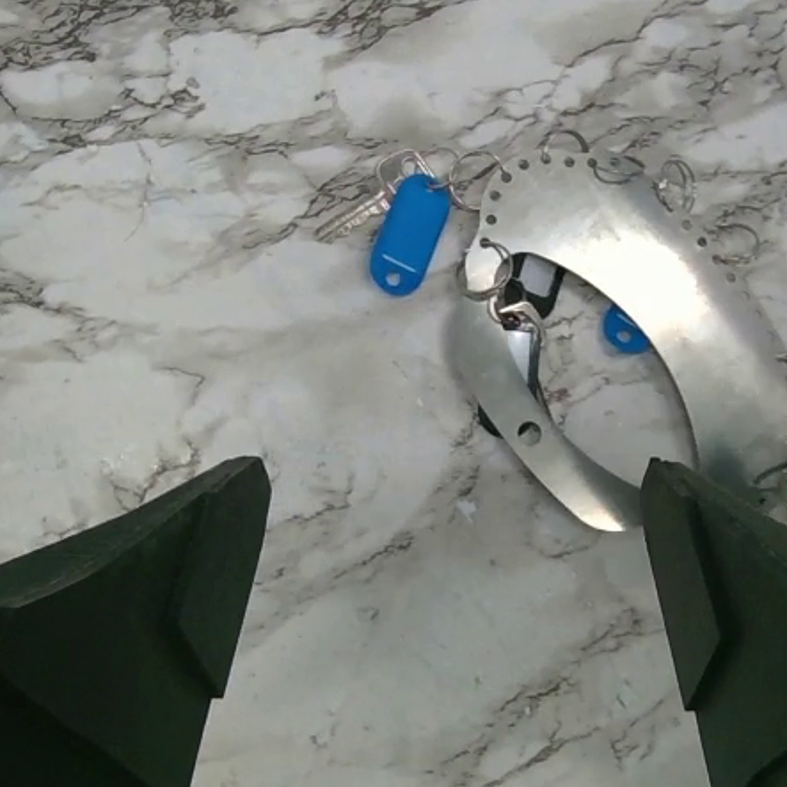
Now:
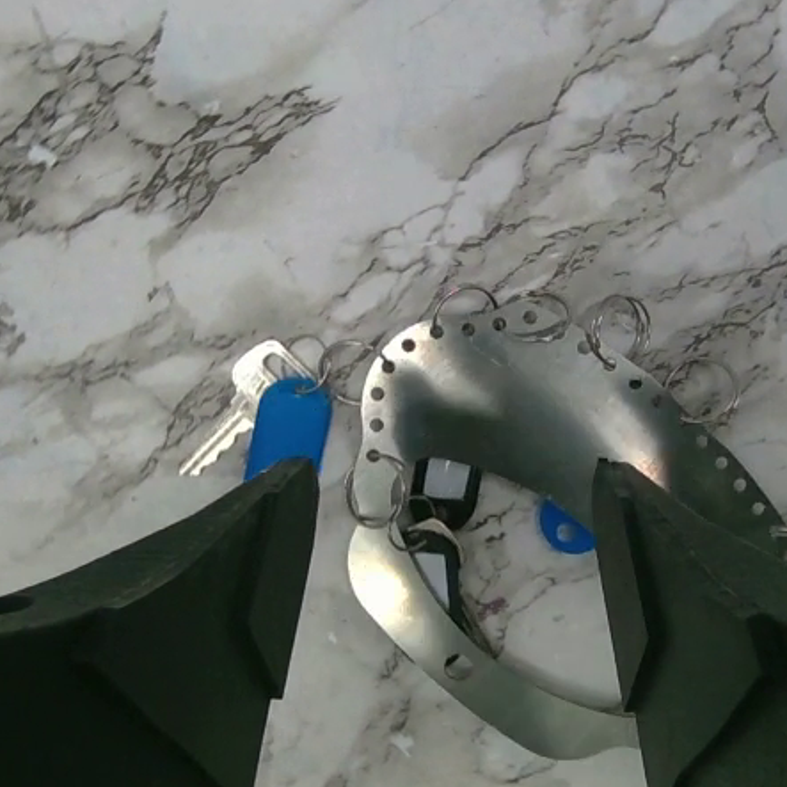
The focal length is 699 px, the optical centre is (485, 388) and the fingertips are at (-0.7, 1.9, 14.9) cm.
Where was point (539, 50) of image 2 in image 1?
out of view
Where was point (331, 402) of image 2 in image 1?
[450, 205]
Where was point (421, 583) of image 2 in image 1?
[508, 354]
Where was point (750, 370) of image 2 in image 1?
[761, 243]
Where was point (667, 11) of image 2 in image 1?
out of view
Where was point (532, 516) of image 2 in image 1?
[596, 324]
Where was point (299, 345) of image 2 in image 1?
[431, 158]
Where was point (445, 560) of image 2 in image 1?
[530, 338]
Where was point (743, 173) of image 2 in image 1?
[762, 106]
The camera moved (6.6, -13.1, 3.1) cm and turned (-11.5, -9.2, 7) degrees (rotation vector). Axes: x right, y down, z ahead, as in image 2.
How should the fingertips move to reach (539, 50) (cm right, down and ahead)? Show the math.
Match in image 1: out of view, so can't triangulate
Depth by eye: about 21.8 cm
Right of the camera = (x - centre x) * depth / focal length = (539 - 485) * 21.8 / 699 = 1.7 cm
Down from the camera = (y - centre y) * depth / focal length = (50 - 388) * 21.8 / 699 = -10.5 cm
Offset = (right, down, depth) - fingertips = (1.7, -10.5, 21.8) - (-0.7, 1.9, 14.9) = (2.4, -12.4, 6.9) cm
Between the fingers? no
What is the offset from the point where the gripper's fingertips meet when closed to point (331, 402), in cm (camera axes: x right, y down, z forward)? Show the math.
Match in image 1: (450, 205)
Lens distortion: small
With the camera's turn undone = (450, 205) rotated by (11.5, 9.2, -7) degrees = (531, 43)
Shift in y = 43 - 402 = -359 px
Pixels from centre = 43 - 388 = -345 px
Depth = (focal length * move down - pixels from centre * move ahead) / shift = (699 * (-13.1) - (-345) * 3.1) / (-359) = (-9156.9 - (-1069.5)) / (-359) = -8087.4 / (-359) = 22.5 cm
Right of the camera = (x - centre x) * depth / focal length = (331 - 485) * 22.5 / 699 = -5.0 cm
Down from the camera = (y - centre y) * depth / focal length = (402 - 388) * 22.5 / 699 = 0.5 cm
Offset = (right, down, depth) - fingertips = (-5.0, 0.5, 22.5) - (-0.7, 1.9, 14.9) = (-4.3, -1.4, 7.6) cm
Between the fingers? no
